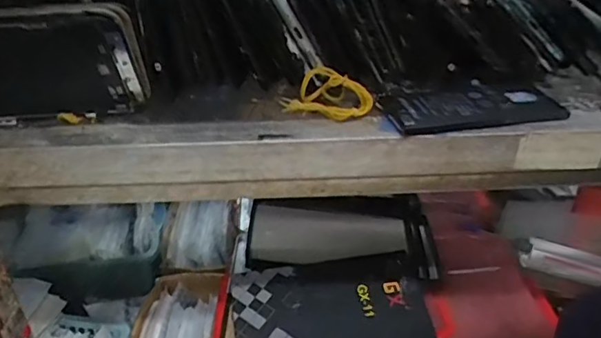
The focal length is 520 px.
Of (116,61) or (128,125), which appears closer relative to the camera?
(116,61)

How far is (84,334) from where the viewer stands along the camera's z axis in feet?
1.969

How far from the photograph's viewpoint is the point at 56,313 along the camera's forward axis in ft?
1.963

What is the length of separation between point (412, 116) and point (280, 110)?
0.079 meters

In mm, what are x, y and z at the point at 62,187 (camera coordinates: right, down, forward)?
(-136, 10, 297)

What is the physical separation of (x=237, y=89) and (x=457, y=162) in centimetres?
14.5

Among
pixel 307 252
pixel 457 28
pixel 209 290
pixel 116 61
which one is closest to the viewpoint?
pixel 116 61

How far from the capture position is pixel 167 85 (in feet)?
1.083

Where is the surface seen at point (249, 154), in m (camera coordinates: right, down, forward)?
(-0.028, -0.008, 0.289)

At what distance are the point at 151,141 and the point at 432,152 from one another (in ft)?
0.509

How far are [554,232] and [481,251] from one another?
0.090m

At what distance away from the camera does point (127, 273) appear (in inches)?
27.73

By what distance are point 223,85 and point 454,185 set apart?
0.158 metres

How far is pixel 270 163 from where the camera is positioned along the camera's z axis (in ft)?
0.958

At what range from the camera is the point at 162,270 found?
0.667 meters

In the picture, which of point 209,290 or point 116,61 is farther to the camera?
point 209,290

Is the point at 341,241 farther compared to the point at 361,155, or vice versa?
the point at 341,241

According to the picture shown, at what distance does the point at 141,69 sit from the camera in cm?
30.6

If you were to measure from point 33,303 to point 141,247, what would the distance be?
6.05 inches

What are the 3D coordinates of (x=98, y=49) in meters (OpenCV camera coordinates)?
(-0.105, -0.062, 0.270)

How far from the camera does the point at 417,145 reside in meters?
0.286

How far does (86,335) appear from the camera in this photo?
59.9cm

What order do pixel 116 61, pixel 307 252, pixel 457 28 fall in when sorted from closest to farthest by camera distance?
1. pixel 116 61
2. pixel 457 28
3. pixel 307 252
